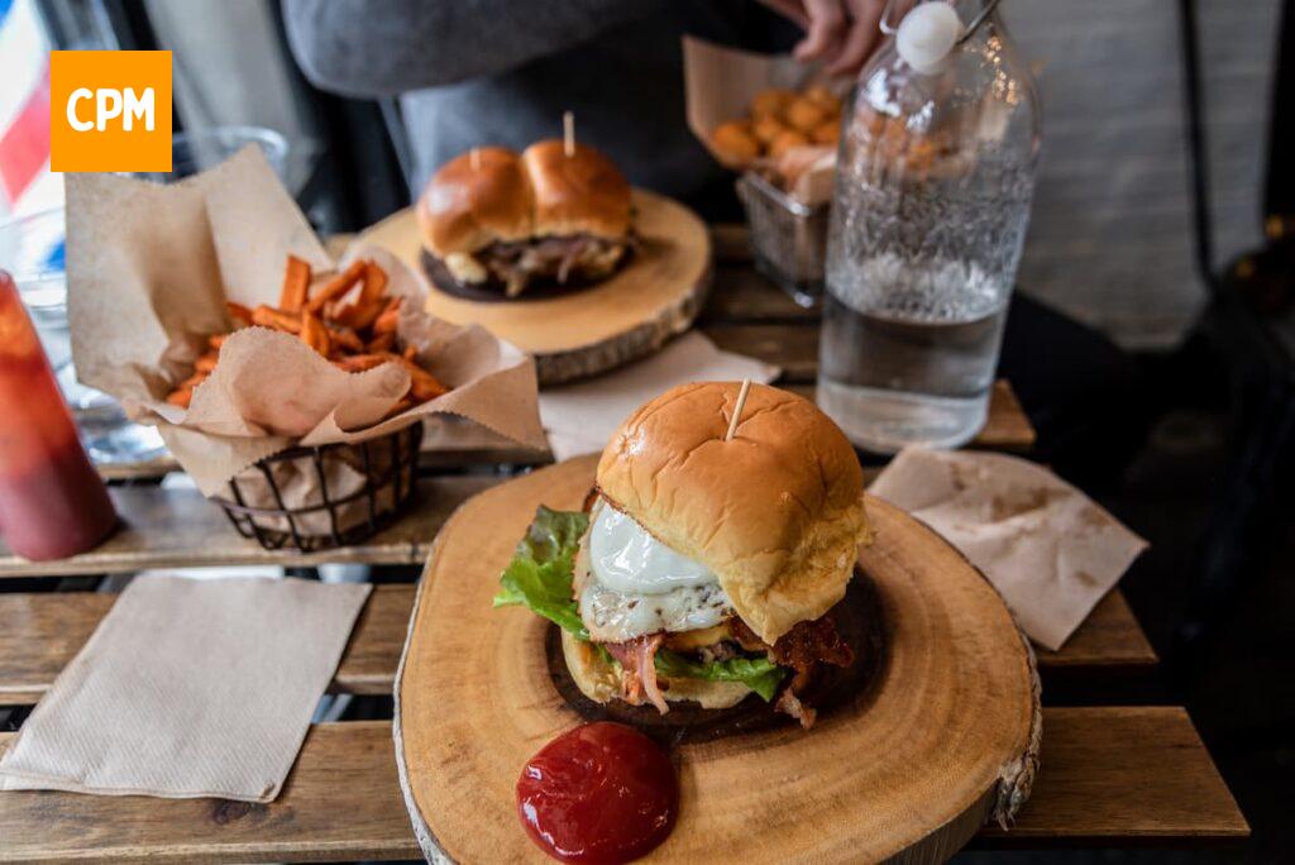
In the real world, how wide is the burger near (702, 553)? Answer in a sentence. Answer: To fit around the burger near (702, 553), the fingers should spread 126 millimetres.
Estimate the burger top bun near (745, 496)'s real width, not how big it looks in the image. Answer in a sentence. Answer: The true width of the burger top bun near (745, 496) is 96 millimetres.
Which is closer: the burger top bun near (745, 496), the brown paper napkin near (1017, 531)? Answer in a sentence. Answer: Looking at the burger top bun near (745, 496) and the brown paper napkin near (1017, 531), the camera sits closer to the burger top bun.
